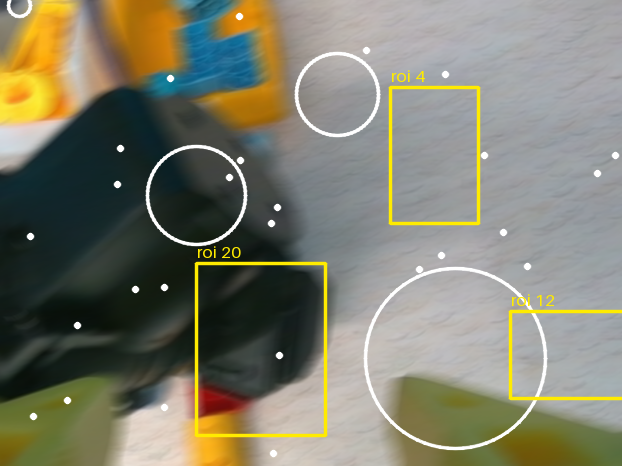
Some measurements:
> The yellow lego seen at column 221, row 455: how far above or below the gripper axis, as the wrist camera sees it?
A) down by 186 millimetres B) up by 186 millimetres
A
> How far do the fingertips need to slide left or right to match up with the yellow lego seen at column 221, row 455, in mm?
left by 17 millimetres
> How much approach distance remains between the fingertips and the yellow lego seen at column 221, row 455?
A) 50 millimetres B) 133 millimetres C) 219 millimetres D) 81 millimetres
B
